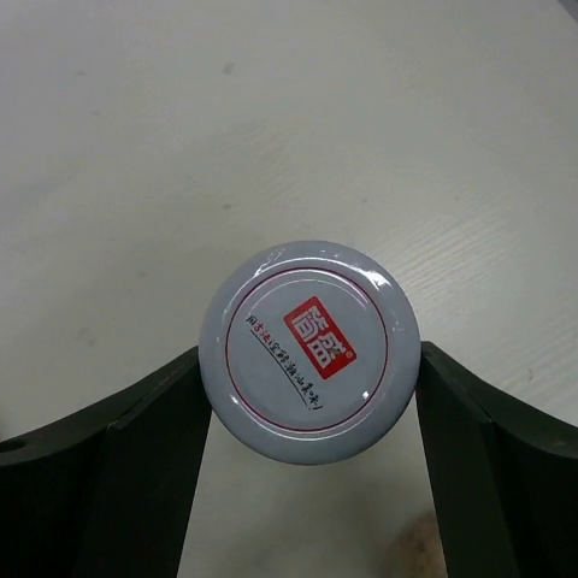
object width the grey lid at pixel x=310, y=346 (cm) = 6
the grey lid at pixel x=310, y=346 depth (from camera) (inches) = 5
